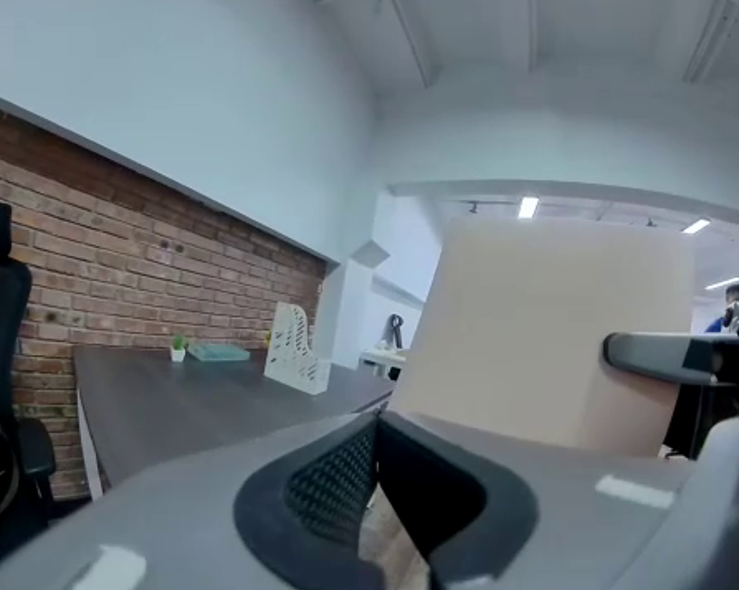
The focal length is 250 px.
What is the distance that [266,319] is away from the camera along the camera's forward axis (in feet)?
4.711

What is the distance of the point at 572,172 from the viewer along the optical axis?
1.306m

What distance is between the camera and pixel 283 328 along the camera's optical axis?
3.116 ft

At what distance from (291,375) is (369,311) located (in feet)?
6.167

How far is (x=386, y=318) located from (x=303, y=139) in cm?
230.2

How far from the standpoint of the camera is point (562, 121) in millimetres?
1346

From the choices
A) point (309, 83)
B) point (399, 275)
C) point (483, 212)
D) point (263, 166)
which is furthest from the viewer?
point (483, 212)

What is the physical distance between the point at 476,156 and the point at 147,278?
82.72 inches

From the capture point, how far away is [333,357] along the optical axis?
70.26 inches

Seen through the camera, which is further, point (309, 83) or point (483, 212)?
point (483, 212)

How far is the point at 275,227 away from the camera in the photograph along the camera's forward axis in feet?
4.108

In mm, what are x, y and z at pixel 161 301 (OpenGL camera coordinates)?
(-877, -29, -883)

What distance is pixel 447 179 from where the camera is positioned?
1.692m

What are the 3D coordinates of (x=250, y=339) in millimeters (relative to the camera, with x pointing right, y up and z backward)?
(-677, -254, -1338)

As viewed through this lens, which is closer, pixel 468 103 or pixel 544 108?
pixel 544 108

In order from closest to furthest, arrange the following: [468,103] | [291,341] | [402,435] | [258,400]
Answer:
[402,435] → [258,400] → [291,341] → [468,103]

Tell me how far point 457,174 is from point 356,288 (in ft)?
3.824

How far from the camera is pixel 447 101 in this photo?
1764mm

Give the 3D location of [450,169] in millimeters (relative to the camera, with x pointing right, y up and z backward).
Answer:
(602, 947, -1692)

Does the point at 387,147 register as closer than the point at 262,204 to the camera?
No

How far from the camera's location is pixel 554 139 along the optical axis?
4.498 feet

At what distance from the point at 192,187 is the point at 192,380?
72.6 cm

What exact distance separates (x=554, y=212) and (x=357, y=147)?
375.5 centimetres
